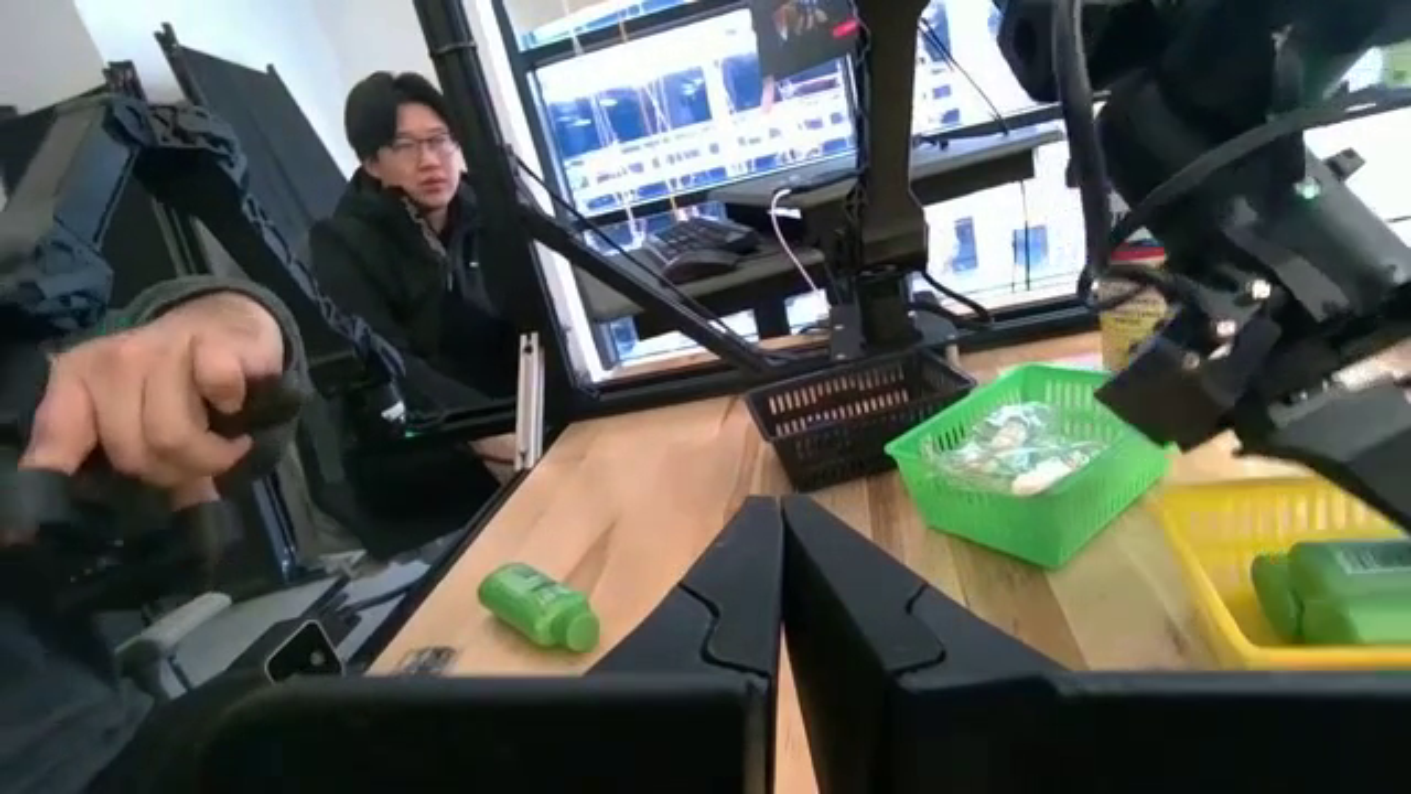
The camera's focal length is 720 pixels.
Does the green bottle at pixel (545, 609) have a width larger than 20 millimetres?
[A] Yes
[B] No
A
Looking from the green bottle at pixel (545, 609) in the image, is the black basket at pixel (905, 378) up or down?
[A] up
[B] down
A
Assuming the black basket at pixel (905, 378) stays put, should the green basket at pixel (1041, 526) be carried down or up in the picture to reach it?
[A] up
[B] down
A
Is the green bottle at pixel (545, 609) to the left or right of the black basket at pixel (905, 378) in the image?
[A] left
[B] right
A
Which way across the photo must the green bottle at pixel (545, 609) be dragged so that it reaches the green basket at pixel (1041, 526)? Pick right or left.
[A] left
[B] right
B
